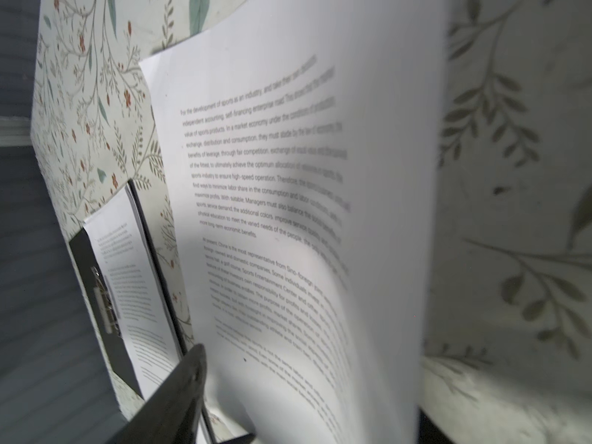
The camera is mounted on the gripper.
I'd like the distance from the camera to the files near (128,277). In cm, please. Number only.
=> 31.2
